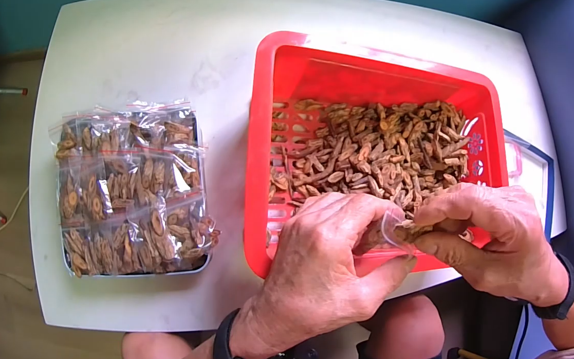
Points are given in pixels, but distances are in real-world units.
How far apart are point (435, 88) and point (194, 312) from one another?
1.317 ft

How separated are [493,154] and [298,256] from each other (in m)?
0.272

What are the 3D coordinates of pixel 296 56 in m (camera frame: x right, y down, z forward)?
(0.008, -0.119, 0.292)

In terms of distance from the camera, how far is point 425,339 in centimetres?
36.3

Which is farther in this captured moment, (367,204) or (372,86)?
(372,86)

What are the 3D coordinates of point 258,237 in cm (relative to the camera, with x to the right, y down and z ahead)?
(-2.3, 4.7, 25.3)

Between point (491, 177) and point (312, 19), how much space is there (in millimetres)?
337

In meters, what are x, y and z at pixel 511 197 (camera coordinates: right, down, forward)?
(0.143, 0.015, 0.165)

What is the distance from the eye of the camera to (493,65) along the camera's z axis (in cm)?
49.0

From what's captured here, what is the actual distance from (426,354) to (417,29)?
52.3 centimetres

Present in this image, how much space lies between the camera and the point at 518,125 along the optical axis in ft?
1.532

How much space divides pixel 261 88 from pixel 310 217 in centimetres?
12.4

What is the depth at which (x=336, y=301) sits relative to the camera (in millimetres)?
194

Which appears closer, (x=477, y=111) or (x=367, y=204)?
(x=367, y=204)

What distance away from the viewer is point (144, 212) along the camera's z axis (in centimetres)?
30.4

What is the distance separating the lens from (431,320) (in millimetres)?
378

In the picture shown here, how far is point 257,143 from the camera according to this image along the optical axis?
0.260 meters

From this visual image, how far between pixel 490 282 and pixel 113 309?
40.9 cm

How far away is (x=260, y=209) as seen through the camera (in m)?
0.256

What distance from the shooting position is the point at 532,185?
46.0cm
